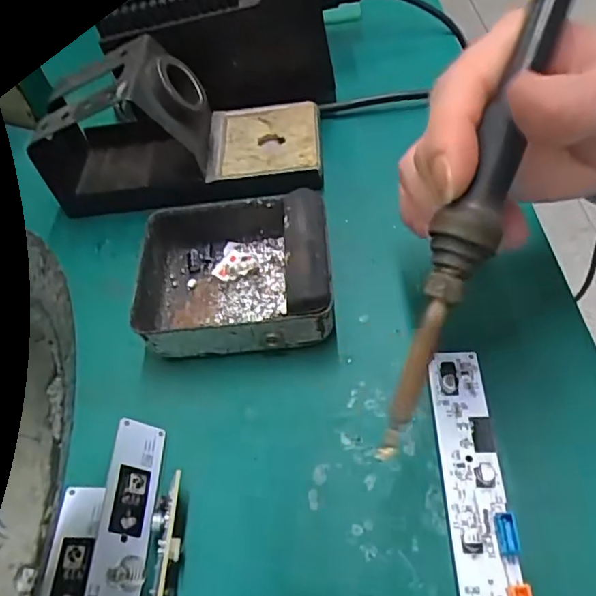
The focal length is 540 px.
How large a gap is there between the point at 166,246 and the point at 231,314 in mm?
61

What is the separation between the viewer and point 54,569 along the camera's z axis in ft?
0.663

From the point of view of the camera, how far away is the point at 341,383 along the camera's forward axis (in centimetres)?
24.5

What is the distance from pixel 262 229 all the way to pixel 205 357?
8.0cm

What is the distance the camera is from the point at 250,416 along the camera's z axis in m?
0.240

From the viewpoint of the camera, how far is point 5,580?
0.182 m

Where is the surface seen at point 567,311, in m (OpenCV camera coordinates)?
(0.126, 0.006, 0.253)

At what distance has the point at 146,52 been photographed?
0.303m

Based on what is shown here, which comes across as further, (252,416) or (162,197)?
(162,197)

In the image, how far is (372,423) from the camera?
0.764 ft

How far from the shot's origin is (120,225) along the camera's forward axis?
1.081 ft

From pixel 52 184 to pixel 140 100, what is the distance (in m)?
0.085

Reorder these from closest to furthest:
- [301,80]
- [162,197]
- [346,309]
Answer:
[346,309], [162,197], [301,80]

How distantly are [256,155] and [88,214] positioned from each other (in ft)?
0.362

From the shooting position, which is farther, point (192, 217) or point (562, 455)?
point (192, 217)

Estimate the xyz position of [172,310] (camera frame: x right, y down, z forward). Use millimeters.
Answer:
(-65, 7, 280)

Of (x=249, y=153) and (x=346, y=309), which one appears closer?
(x=346, y=309)

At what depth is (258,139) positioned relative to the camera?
0.339 m

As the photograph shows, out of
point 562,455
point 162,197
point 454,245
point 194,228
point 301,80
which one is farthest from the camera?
point 301,80

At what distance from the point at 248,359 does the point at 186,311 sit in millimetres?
46

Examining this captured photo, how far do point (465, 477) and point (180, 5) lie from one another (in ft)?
0.975

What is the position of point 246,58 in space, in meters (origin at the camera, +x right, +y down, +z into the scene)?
(-0.033, -0.153, 0.345)

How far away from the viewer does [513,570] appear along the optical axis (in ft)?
0.601
